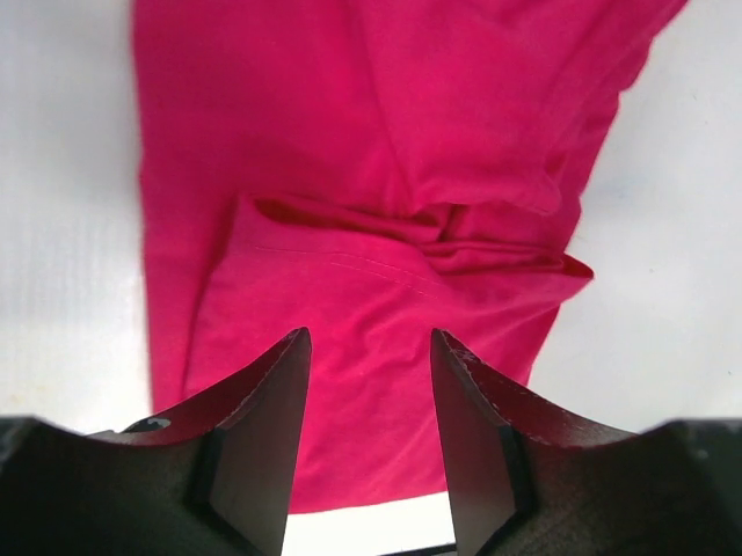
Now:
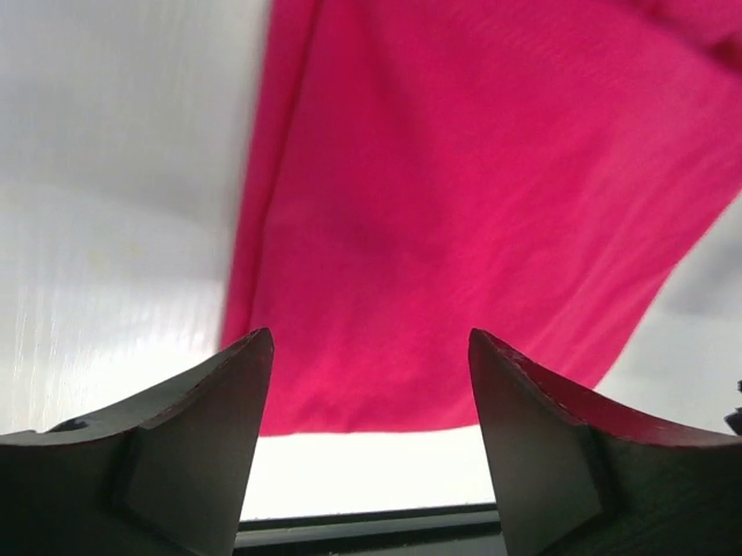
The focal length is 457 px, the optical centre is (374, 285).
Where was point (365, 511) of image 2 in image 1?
out of view
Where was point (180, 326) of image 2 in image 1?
hidden
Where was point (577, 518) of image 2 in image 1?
on the gripper
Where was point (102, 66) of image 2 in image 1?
[1, 282]
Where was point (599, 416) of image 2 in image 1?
on the gripper
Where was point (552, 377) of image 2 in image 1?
on the gripper
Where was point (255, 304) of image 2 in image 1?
hidden
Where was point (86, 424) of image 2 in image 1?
on the gripper
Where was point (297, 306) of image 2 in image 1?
hidden
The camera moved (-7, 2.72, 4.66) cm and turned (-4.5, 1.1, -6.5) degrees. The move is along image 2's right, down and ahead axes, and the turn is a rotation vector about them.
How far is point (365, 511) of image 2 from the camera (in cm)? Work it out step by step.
In image 1: out of view, so can't triangulate
Estimated depth ≈ 27.9 cm
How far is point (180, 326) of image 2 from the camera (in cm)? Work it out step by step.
In image 1: hidden, so can't triangulate
Estimated depth ≈ 16.6 cm
